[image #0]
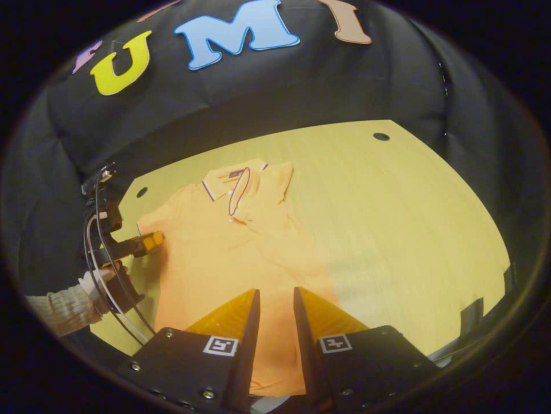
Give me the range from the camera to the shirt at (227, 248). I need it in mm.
301
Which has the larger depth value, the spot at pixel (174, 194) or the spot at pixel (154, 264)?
spot at pixel (174, 194)
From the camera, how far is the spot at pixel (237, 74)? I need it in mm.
412
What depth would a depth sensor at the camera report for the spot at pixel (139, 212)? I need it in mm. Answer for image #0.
456
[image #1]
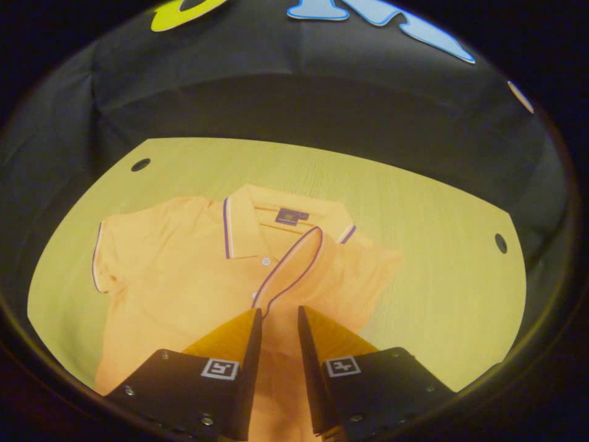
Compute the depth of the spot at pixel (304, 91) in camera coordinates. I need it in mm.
297
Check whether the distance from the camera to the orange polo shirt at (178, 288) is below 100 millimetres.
Nope.
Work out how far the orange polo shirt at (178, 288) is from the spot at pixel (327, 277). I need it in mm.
162
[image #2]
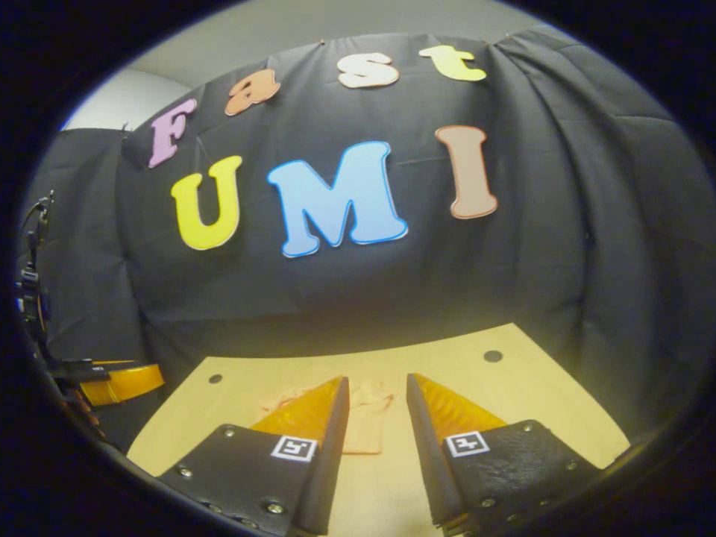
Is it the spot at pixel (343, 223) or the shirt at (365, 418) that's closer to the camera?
shirt at (365, 418)
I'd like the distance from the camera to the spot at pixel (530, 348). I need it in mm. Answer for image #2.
577
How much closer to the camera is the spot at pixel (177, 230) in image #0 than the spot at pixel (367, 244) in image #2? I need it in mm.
361
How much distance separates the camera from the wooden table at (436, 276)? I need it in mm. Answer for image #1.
203
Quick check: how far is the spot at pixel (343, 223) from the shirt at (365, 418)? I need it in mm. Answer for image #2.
612
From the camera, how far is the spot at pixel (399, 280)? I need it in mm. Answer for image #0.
196
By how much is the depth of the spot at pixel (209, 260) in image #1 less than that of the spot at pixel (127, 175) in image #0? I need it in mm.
452
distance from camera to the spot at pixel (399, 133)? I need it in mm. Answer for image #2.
636
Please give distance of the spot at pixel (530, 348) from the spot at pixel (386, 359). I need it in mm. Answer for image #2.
485
